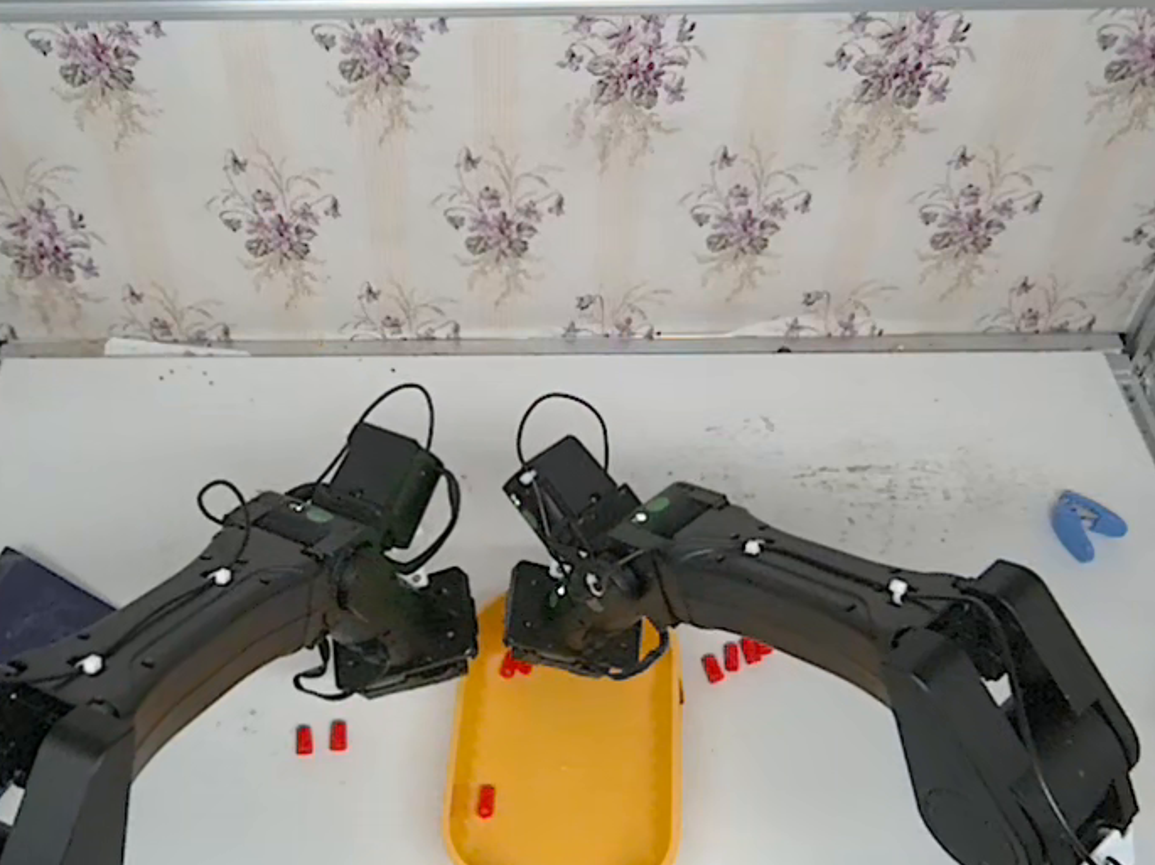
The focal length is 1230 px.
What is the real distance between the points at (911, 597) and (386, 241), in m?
0.715
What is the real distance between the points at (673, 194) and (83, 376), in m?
0.606
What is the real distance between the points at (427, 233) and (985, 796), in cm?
78.2
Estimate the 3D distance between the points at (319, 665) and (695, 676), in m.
0.359
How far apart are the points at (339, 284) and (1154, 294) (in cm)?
80.6
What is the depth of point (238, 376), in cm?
122.2
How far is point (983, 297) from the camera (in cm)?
123.5
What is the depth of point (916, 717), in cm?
56.1
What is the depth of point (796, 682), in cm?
100.8
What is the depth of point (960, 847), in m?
0.589
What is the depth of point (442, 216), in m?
1.166
